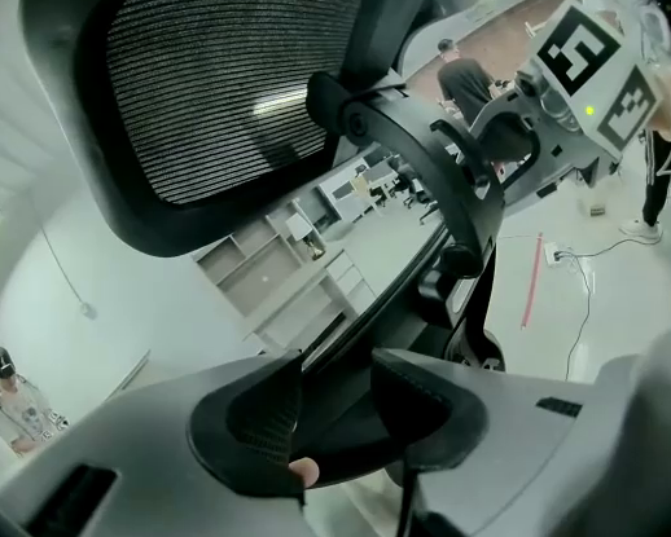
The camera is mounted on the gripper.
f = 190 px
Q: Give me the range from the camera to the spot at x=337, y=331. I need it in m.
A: 1.67 metres
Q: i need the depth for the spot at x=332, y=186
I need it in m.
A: 4.69 metres
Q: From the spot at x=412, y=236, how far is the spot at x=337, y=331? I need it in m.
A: 1.63 metres
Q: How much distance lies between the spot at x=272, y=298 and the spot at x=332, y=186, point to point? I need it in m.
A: 4.01 metres
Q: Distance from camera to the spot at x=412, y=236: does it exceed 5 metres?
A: no
